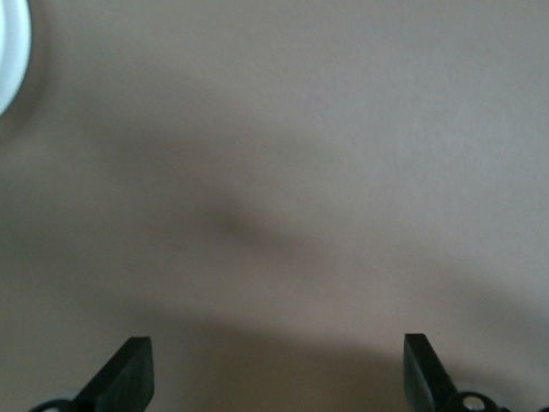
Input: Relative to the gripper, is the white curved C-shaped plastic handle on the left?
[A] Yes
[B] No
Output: [A] Yes
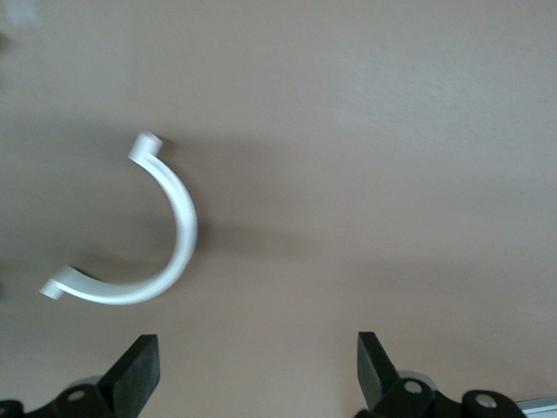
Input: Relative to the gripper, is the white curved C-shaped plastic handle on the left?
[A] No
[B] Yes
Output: [B] Yes
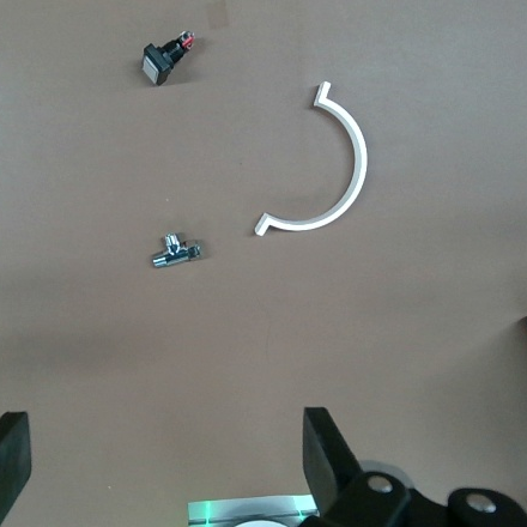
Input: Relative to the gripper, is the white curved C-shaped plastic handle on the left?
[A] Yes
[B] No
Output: [B] No
